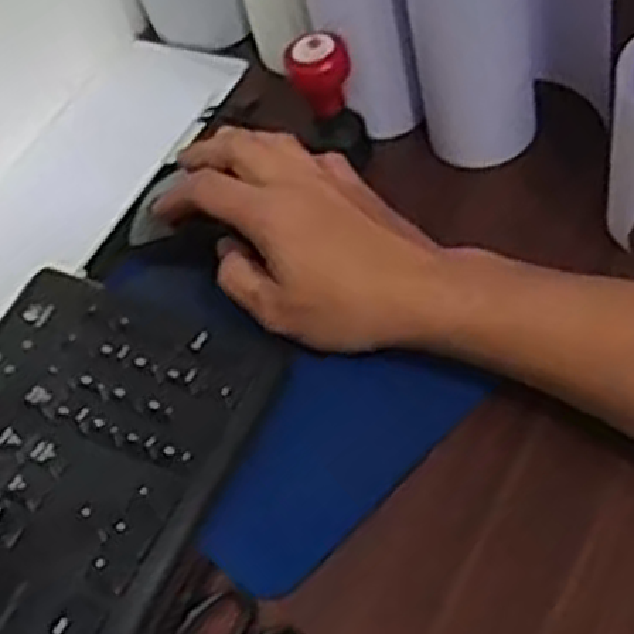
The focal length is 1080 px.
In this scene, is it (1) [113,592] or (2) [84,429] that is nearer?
(1) [113,592]

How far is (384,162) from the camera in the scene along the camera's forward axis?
64.5 cm

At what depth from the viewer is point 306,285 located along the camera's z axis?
20.24 inches

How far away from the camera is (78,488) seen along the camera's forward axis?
0.494 m

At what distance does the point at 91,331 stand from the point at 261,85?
214mm

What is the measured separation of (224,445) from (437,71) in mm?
237

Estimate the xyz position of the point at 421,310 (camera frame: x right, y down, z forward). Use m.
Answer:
(0.047, -0.002, 0.491)

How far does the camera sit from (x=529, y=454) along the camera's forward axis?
0.474 meters

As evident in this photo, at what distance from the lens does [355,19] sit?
0.590 meters

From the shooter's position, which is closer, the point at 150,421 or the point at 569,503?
the point at 569,503

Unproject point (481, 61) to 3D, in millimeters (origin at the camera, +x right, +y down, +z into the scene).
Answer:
(87, -133, 583)

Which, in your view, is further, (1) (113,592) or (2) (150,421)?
(2) (150,421)

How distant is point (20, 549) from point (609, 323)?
274mm

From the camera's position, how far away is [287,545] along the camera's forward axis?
47.6 cm

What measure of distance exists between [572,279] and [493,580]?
0.136 metres

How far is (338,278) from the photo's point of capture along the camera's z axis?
1.671 ft

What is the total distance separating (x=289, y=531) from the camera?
48.0 cm

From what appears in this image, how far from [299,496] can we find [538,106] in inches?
10.91

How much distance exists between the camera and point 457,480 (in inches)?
18.73

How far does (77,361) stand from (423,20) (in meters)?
0.247

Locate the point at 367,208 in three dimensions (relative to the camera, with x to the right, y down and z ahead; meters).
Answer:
(0.025, -0.053, 0.546)
